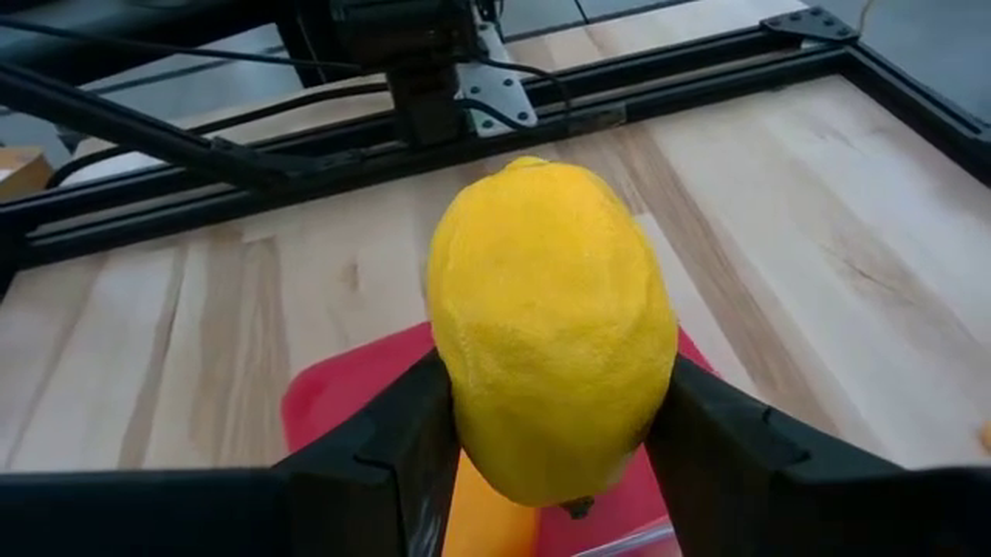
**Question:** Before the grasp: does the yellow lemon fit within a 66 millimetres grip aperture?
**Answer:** Yep

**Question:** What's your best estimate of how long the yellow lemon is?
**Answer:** Probably 61 millimetres.

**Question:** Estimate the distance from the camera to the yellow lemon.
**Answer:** Around 78 millimetres.

